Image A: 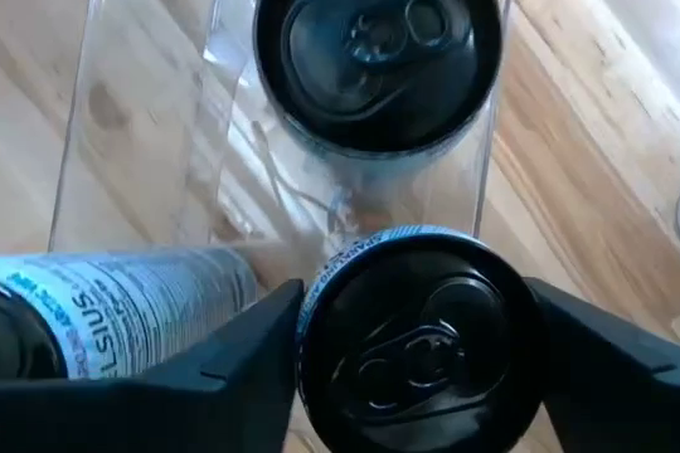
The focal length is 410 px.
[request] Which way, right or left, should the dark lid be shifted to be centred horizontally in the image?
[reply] Right.
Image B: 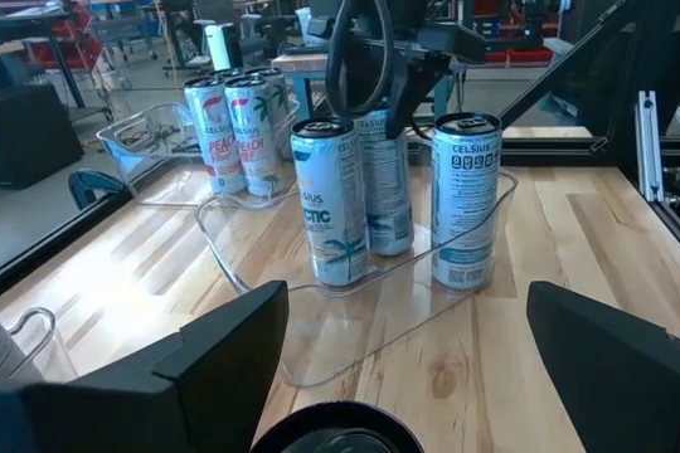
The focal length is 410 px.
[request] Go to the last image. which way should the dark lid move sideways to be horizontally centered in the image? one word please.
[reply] Left.
